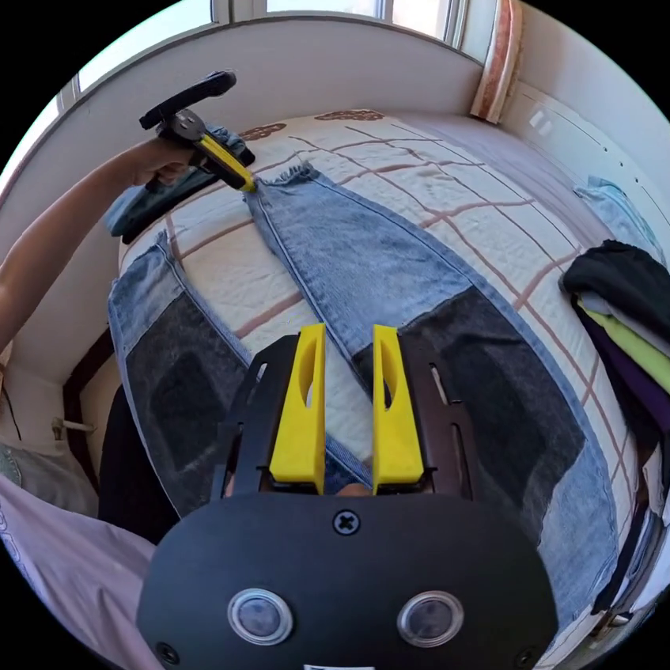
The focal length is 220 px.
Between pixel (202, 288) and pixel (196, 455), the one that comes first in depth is pixel (196, 455).
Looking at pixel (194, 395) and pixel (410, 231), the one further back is pixel (410, 231).
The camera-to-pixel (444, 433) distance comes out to 6 cm.
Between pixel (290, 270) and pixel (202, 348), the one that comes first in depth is pixel (202, 348).
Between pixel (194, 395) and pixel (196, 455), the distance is 6 cm.
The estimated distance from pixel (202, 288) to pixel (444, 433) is 30 cm.
